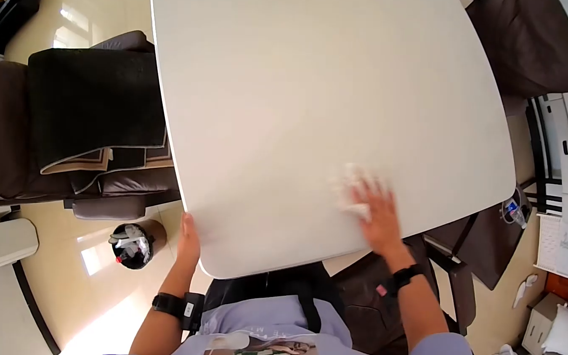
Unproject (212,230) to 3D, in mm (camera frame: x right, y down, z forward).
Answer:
(-168, 124, 582)

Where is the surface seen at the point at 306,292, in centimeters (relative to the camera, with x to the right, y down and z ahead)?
(4.9, 22.4, 47.3)

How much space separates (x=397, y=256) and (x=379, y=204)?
0.402 ft

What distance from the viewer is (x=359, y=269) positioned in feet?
2.993

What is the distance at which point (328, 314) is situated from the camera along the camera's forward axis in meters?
0.442

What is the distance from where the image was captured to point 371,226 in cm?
53.3

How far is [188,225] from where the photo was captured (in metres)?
0.478

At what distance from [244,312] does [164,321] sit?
0.485 ft

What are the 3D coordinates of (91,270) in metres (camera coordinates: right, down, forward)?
(-3.378, 1.615, 3.397)

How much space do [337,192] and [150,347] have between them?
1.574 ft

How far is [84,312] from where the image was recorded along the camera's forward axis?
161.1 cm

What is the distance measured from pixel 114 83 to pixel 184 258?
2.085 ft

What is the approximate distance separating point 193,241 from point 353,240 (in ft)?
1.200

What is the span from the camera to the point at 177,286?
40.0cm

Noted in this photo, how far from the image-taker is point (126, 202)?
0.639 m

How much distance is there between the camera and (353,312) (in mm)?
837

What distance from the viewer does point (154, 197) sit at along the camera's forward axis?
32.55 inches

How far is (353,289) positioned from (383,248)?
18.67 inches
